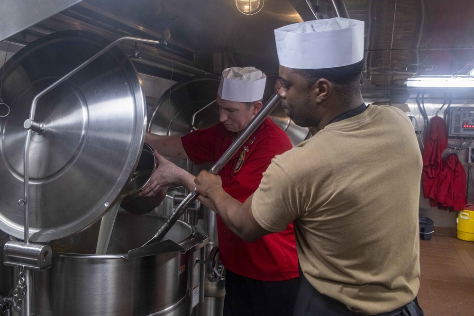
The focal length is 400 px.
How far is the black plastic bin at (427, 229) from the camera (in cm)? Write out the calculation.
Edges: (426, 216), (427, 240)
Physical size ≈ 30.7 cm
Size in pixels = √((427 - 426)² + (240 - 216)²) = 24 px
Distance from the camera = focal length · physical size / size in pixels = 400 · 30.7 / 24 = 511.7 cm
